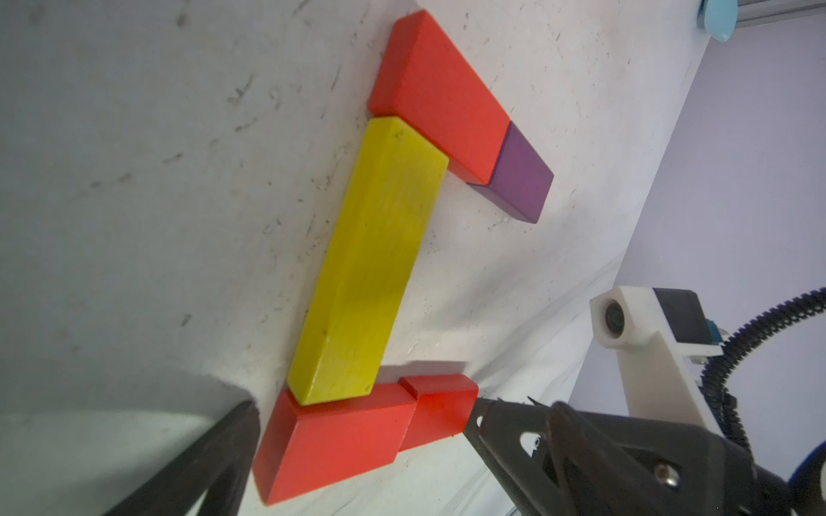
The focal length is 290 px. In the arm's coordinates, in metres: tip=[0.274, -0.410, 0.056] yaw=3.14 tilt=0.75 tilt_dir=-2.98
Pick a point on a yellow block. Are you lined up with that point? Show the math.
Yellow block: at (366, 263)
Where the gripper would land, going straight down: (369, 381)
Gap right in the image ~ 0.001 m
Gap up in the image ~ 0.045 m
Image right, in the arm's axes = (cos(yaw), sin(yaw)) = (cos(3.14), sin(3.14)) = (-1.000, 0.002)
Image up, in the arm's axes = (-sin(yaw), cos(yaw)) = (-0.002, -1.000)
Move = gap right * image right + gap up * image up = 0.001 * (-1.000, 0.002) + 0.045 * (-0.002, -1.000) = (-0.001, -0.045) m
Target = tip + move = (0.274, -0.410) + (-0.001, -0.045) = (0.273, -0.455) m
Distance to move = sqrt((-0.001)**2 + (-0.045)**2) = 0.045 m
Lined up (within 0.02 m)? 0.045 >= 0.02, so no
